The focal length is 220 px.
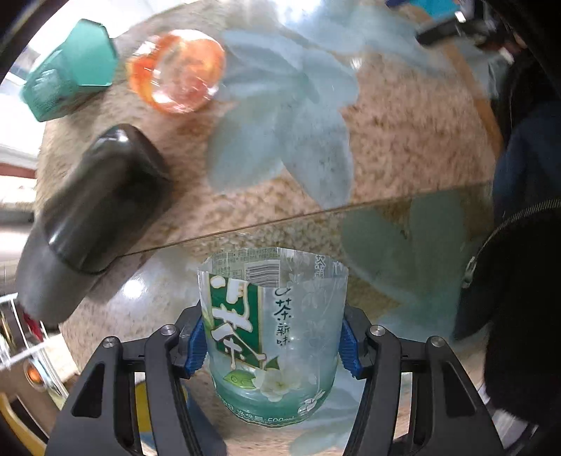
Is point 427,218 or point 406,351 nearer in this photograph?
point 406,351

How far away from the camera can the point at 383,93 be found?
144 millimetres

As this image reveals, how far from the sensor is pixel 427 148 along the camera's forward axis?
145mm

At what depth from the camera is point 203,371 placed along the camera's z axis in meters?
0.15

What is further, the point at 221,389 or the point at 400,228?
the point at 400,228

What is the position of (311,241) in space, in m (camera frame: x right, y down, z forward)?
(0.025, 0.006, 0.148)

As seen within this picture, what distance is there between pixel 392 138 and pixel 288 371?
0.575 feet

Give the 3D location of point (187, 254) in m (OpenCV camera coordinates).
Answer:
(-0.066, 0.016, 0.149)

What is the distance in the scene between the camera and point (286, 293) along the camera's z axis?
0.201ft

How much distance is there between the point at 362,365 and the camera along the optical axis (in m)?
0.06

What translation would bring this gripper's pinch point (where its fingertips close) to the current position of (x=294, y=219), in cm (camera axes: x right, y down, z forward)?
(1.3, -4.4, 1.7)

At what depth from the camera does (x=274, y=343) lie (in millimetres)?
62

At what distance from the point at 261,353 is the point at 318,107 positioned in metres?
0.16

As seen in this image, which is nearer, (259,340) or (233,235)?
(259,340)

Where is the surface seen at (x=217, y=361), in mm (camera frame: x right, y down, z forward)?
(-22, 49, 70)

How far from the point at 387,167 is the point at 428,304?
0.413 feet

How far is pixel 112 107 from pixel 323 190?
225 millimetres

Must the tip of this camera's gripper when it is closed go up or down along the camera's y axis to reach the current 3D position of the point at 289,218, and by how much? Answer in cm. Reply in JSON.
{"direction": "up", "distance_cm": 4.5}

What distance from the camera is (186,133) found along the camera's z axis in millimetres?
146

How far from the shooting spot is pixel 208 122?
0.14 metres

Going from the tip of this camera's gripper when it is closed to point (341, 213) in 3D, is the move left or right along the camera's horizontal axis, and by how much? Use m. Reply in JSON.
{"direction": "right", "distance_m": 0.047}

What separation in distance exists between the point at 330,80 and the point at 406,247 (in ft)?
0.50

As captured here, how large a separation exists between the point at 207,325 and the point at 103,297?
16.1cm

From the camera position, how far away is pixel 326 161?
14.6 cm

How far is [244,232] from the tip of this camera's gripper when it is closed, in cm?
4.5
